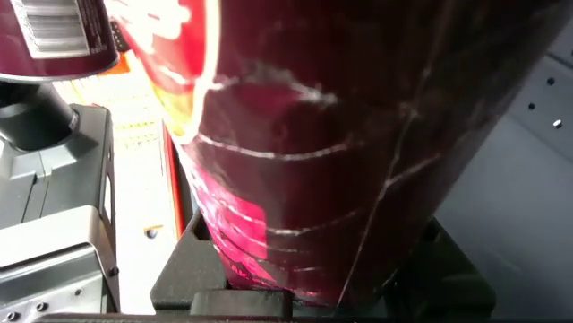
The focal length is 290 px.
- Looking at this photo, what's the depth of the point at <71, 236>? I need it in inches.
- 12.4 inches.
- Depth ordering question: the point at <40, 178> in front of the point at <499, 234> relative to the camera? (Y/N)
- N.
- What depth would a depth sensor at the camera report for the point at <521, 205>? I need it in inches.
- 8.3 inches.
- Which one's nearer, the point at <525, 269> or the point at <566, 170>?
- The point at <525, 269>.
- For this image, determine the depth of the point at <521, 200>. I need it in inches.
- 8.3 inches.
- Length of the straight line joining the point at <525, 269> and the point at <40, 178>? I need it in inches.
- 19.7 inches.
